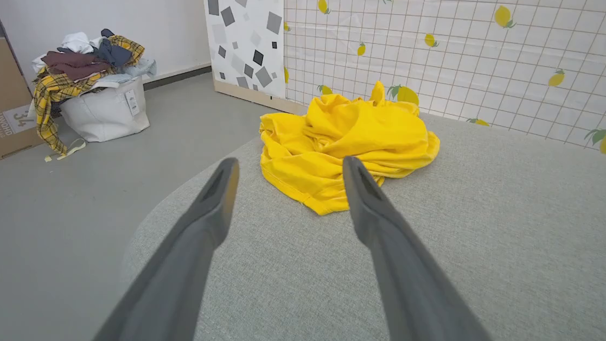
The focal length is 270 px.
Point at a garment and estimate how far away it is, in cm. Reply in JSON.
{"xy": [371, 130], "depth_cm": 31.4}
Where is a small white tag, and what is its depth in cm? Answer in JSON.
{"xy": [130, 95], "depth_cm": 119.6}
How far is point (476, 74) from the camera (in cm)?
82.7
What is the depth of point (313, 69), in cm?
118.1
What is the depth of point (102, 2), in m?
1.401
